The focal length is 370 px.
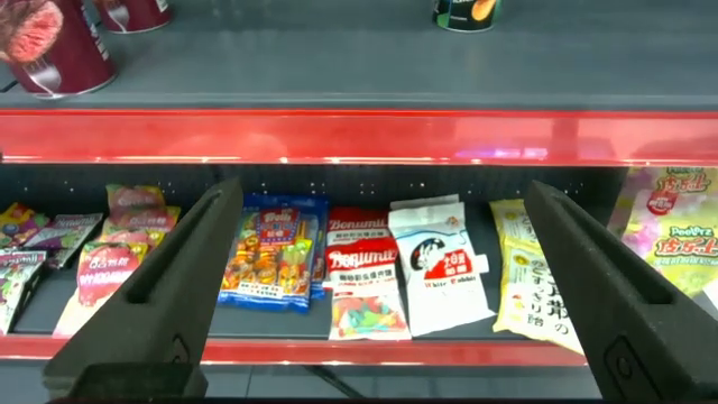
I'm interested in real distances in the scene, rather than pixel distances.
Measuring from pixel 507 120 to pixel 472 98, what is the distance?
1.18 inches

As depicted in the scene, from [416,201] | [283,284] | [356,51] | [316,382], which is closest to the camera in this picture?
[356,51]

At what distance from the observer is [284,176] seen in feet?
2.281

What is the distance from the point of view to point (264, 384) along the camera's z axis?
2.892ft

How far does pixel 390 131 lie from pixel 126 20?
0.302 meters

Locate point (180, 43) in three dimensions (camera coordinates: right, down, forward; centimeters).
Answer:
(-17.1, -16.0, 34.9)

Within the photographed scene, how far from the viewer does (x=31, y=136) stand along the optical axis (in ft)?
0.914

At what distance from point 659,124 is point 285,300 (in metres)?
0.499

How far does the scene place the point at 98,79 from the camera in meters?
0.284

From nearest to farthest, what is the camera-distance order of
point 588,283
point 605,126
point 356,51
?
point 588,283 < point 605,126 < point 356,51

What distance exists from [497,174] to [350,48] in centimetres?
45.6

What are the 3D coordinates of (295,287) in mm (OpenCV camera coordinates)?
(-101, 124, 588)

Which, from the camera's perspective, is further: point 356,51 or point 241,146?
point 356,51

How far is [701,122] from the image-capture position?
0.263 metres

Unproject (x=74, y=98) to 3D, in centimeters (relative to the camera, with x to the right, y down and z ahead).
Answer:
(-21.6, -8.6, 27.7)

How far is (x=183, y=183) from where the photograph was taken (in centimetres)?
72.5

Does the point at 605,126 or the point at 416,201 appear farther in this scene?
the point at 416,201

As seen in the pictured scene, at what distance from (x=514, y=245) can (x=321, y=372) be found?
1.815ft

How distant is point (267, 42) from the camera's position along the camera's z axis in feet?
1.146

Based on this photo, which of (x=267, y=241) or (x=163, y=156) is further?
(x=267, y=241)

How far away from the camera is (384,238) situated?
639 mm

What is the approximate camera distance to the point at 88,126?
0.899 ft

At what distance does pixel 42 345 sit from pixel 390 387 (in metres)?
0.687
